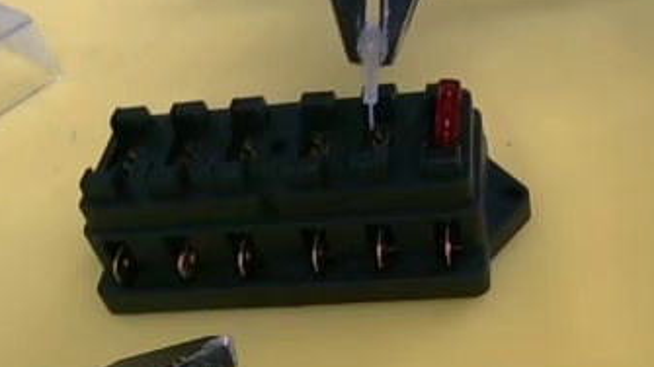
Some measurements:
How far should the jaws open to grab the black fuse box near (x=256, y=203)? It measures about 4.5 centimetres.
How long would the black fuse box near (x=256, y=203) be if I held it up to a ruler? Around 9.8 centimetres, longest side.
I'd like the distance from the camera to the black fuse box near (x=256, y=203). Somewhere near 16.1 centimetres.
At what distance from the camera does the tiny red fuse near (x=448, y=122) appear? 16.0 centimetres or so.
